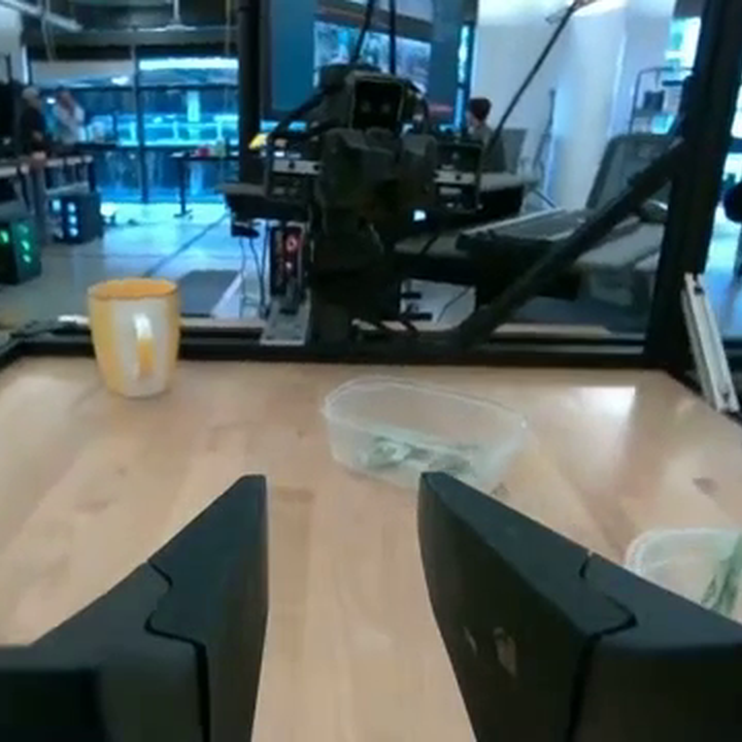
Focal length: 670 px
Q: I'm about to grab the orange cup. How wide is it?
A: 8.2cm
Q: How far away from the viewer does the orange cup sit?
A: 60.7cm
